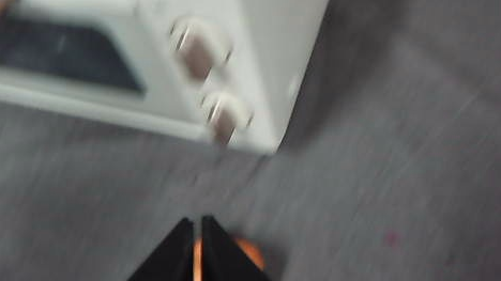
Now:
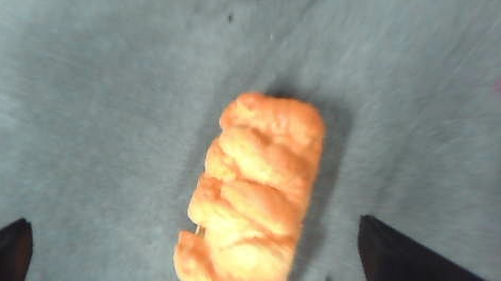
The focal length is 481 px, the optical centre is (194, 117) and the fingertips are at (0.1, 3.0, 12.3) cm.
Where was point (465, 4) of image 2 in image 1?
[361, 179]
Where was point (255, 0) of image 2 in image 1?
[213, 168]
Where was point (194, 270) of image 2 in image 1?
out of view
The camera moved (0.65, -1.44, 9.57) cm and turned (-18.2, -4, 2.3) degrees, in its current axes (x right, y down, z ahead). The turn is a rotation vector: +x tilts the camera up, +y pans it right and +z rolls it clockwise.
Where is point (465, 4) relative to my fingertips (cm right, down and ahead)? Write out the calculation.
In image 1: (361, 179)
Lens distortion: small
With the camera's turn undone = (361, 179) rotated by (18.2, 4, -2.3) degrees = (401, 17)
Shift in x = 401 - 465 = -64 px
Pixels from centre = 401 - 194 = 207 px
Depth = (focal length * move right - pixels from centre * move ahead) / shift = (481 * 0.65 - 207 * 9.57) / (-64) = (312.65 - 1980.99) / (-64) = -1668.34 / (-64) = 26.1 cm
Right of the camera ≈ 14.5 cm
Down from the camera ≈ -6.1 cm
Offset = (right, down, depth) - fingertips = (14.5, -6.1, 26.1) - (0.1, 3.0, 12.3) = (14.4, -9.1, 13.8) cm
Is that point where the fingertips would close? no
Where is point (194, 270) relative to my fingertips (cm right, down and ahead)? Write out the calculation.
In image 1: out of view, so can't triangulate
Depth by eye ≈ 23.4 cm
Right of the camera = (x - centre x) * depth / focal length = (194 - 194) * 23.4 / 481 = 0.0 cm
Down from the camera = (y - centre y) * depth / focal length = (270 - 117) * 23.4 / 481 = 7.4 cm
Offset = (right, down, depth) - fingertips = (0.0, 7.4, 23.4) - (0.1, 3.0, 12.3) = (-0.1, 4.4, 11.1) cm
Is that point where the fingertips would close? no
